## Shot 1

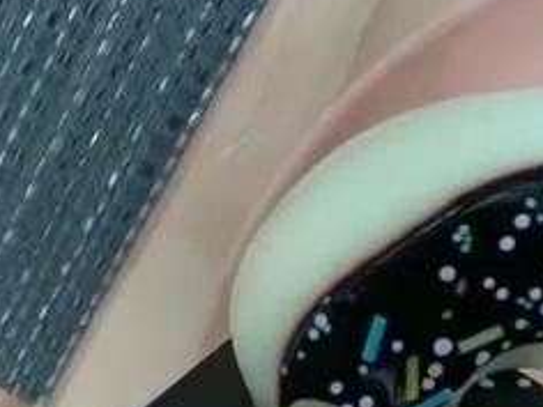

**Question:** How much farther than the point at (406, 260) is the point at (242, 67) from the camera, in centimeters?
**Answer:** Approx. 6.0 centimetres.

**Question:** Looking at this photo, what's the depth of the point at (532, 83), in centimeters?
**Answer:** Approx. 13.2 centimetres.

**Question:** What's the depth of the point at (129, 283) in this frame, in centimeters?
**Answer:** Approx. 15.2 centimetres.

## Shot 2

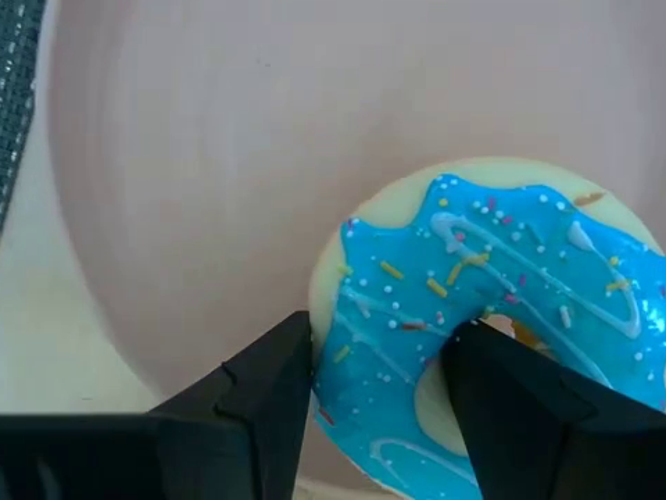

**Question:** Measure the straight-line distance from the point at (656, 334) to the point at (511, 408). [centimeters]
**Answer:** Approx. 3.6 centimetres.

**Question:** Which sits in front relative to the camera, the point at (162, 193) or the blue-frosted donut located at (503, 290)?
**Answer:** The blue-frosted donut located at (503, 290).

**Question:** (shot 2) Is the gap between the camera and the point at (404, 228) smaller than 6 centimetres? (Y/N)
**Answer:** N.

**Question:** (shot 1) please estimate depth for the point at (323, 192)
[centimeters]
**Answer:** Approx. 9.4 centimetres.

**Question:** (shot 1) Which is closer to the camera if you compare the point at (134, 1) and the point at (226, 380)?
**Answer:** The point at (226, 380).

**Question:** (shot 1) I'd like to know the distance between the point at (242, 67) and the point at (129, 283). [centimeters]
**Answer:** Approx. 4.9 centimetres.

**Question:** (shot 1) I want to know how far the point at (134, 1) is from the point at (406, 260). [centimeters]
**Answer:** Approx. 8.2 centimetres.

